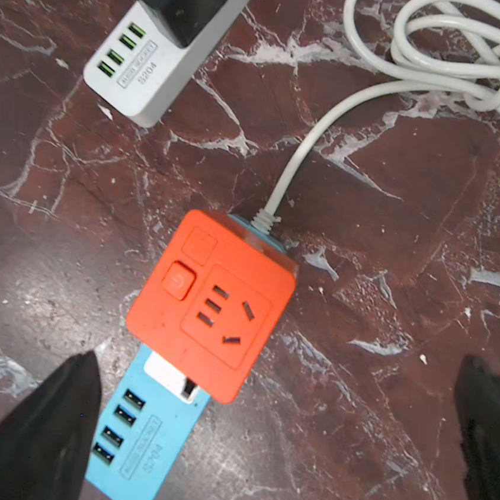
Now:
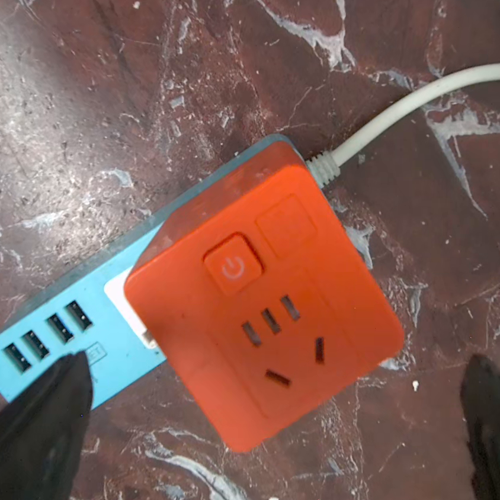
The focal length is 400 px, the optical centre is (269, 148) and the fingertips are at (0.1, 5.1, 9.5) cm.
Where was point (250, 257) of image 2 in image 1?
[185, 271]
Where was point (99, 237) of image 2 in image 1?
[137, 344]
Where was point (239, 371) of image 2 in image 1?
[207, 346]
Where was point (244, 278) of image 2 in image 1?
[185, 285]
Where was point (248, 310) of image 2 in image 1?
[196, 304]
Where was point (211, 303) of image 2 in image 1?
[174, 310]
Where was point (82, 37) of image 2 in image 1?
[87, 216]
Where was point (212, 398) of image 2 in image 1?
[198, 372]
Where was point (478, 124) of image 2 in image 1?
[359, 140]
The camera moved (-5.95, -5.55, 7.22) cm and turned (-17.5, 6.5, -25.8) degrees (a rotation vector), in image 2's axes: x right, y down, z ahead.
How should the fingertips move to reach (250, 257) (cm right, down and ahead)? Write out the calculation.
Match in image 1: (185, 271)
Lens distortion: small
Corrected for the turn = (185, 271) rotated by (17.5, -6.5, 25.8) degrees = (122, 92)
Disparity in y = 92 - 257 = -165 px
Pixels from centre = 92 - 148 = -56 px
Depth = (focal length * move down - pixels from centre * move ahead) / disparity = (400 * (-5.55) - (-56) * 7.22) / (-165) = (-2220 - (-404.32)) / (-165) = -1815.68 / (-165) = 11.0 cm
Right of the camera ~ -0.5 cm
Down from the camera ~ 2.8 cm
Offset = (right, down, depth) - fingertips = (-0.5, 2.8, 11.0) - (0.1, 5.1, 9.5) = (-0.6, -2.3, 1.5) cm
Would closing now pinch that exact spot? no
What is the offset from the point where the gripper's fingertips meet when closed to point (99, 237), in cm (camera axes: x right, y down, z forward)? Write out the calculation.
Match in image 1: (137, 344)
Lens distortion: small, but non-square pixels can throw off triangulation
Estimated depth ~ 19.6 cm
Right of the camera ~ -8.4 cm
Down from the camera ~ 4.1 cm
Offset = (right, down, depth) - fingertips = (-8.4, 4.1, 19.6) - (0.1, 5.1, 9.5) = (-8.5, -1.0, 10.1) cm
Would closing now pinch that exact spot? no
